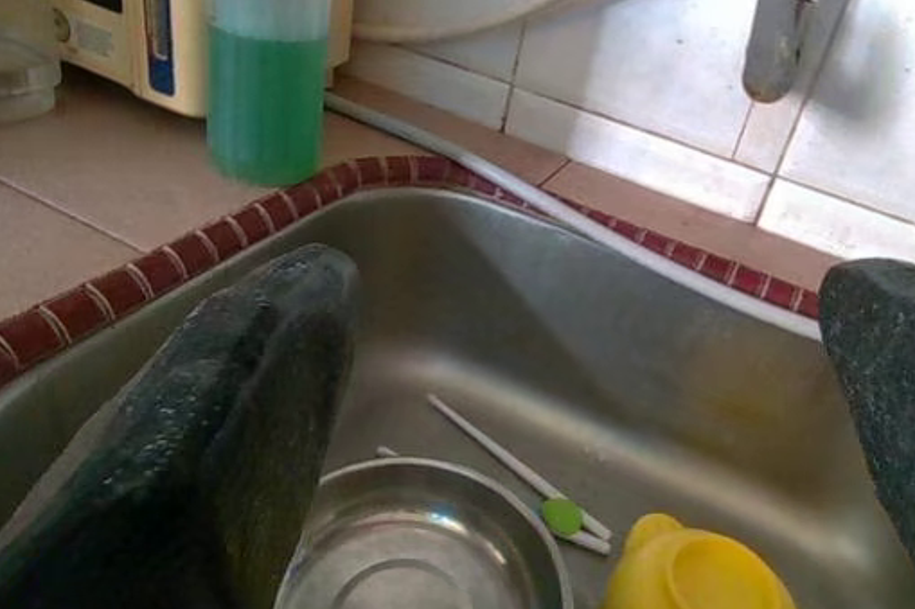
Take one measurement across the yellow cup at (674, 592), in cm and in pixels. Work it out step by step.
Real span ≈ 9.2 cm
Opposite edges: (604, 592), (790, 592)
Apparent span = 790 - 604 = 186 px
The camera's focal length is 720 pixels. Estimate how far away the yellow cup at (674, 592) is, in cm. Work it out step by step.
Distance = focal length · real span / apparent span = 720 · 9.2 / 186 = 35.6 cm
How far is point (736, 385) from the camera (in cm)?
43.0
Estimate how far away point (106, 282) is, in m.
0.30
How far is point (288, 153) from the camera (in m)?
0.39
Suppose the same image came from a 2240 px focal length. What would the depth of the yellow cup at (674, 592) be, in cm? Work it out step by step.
Distance = focal length · real span / apparent span = 2240 · 9.2 / 186 = 110.8 cm
